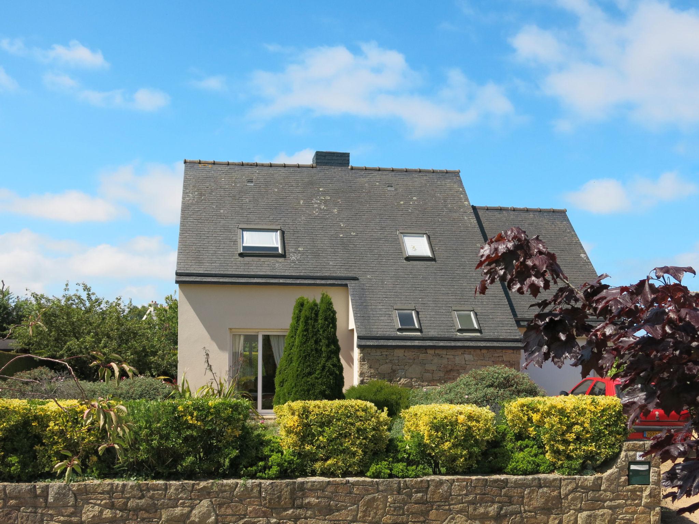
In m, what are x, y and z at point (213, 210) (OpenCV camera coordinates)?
(-3.38, -1.28, 15.89)

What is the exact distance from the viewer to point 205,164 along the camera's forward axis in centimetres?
1753

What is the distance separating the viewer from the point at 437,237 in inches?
644

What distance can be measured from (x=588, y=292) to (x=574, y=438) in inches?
188

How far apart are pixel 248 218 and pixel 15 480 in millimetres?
9095

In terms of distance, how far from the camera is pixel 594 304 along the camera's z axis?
4.13 m

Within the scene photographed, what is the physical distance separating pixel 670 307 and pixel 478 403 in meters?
6.94

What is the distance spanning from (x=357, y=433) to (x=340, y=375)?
164 inches

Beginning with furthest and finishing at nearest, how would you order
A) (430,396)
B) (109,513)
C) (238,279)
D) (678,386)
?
(238,279), (430,396), (109,513), (678,386)

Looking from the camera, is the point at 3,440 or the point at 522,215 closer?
the point at 3,440

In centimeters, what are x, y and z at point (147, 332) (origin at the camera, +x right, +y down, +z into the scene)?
(-612, 213, 1941)

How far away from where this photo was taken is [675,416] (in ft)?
31.9

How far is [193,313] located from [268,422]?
3.00 meters

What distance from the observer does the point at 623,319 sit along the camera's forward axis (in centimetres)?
403

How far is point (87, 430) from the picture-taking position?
7.65 meters

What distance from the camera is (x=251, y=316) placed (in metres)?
14.2

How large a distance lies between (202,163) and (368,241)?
526 cm

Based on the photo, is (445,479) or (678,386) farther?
(445,479)

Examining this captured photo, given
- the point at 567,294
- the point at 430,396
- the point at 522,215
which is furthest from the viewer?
the point at 522,215

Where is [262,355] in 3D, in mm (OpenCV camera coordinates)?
(-1938, 2098, 14297)

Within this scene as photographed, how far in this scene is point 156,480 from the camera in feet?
25.1

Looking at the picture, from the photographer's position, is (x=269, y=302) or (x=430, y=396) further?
(x=269, y=302)

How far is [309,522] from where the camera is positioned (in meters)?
7.75
